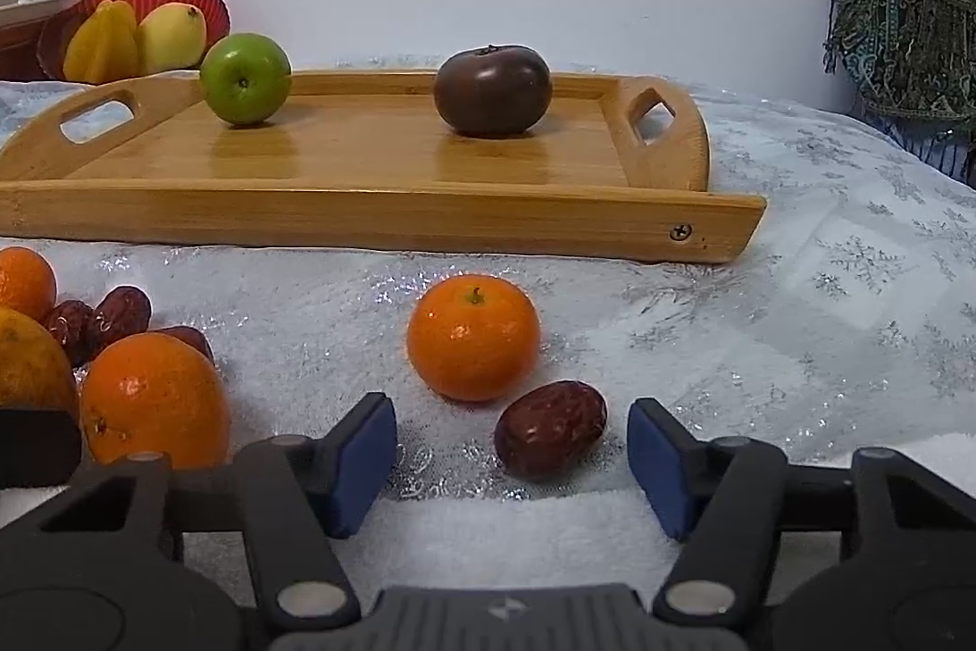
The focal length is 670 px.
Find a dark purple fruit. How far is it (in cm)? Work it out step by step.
Pixel: (549, 426)
Edge pixels: (501, 460), (601, 397)
Apparent span = sqrt((601 - 501)**2 + (460 - 397)**2) = 118 px
Real span ~ 2.9 cm
Depth = focal length * real span / apparent span = 670 * 2.9 / 118 = 16.5 cm
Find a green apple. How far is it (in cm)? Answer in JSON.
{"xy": [241, 71], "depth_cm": 37.1}
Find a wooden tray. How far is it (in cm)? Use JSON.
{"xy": [534, 204], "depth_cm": 23.8}
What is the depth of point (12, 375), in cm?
13.3
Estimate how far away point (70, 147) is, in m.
0.327
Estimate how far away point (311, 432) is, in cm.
16.9
